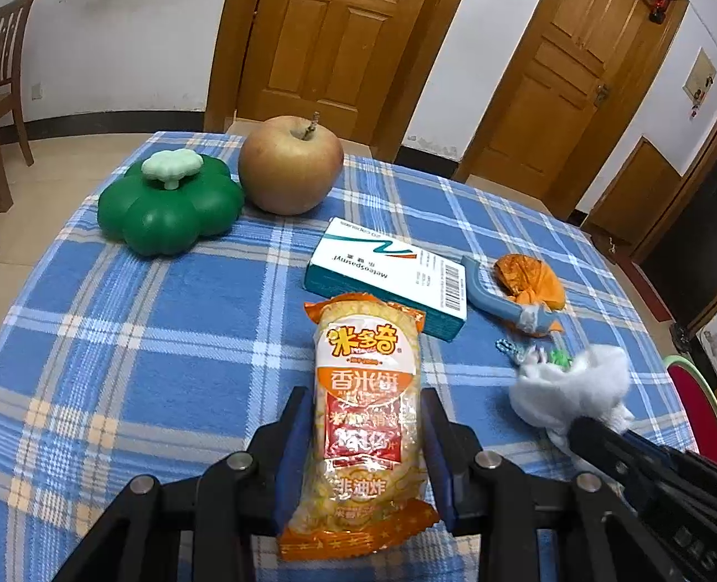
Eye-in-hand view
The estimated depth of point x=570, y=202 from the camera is 196 cm.
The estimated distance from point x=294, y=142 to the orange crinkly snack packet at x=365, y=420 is 16 cm.
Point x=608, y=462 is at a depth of 11 cm.
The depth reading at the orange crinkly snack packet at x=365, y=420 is 10 cm.
